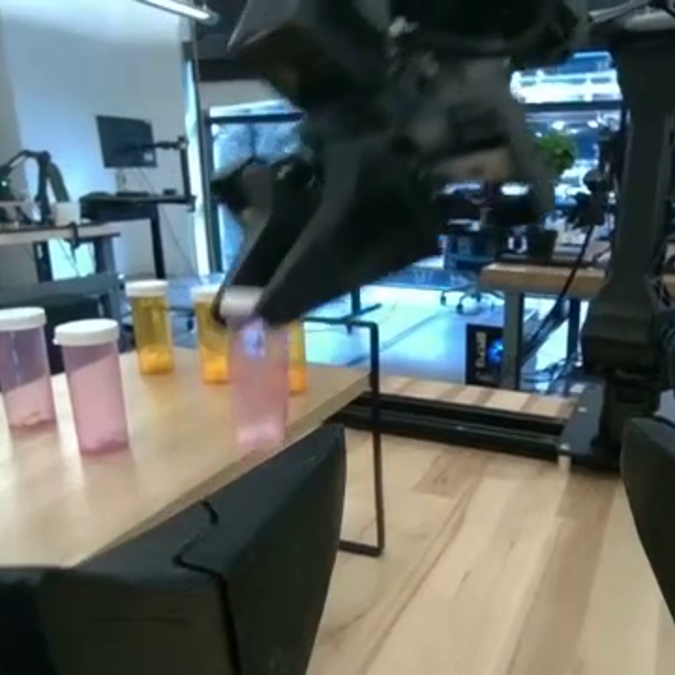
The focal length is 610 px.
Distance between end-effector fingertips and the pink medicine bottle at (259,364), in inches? around 5.6 inches
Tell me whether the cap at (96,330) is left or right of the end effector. left
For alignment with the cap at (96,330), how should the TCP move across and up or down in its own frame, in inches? 6.4 inches to the left, then 1.3 inches down
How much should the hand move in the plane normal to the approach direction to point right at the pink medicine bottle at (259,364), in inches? 2.9 inches to the left, then 1.2 inches down
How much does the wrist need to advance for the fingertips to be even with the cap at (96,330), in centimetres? around 16.6 centimetres
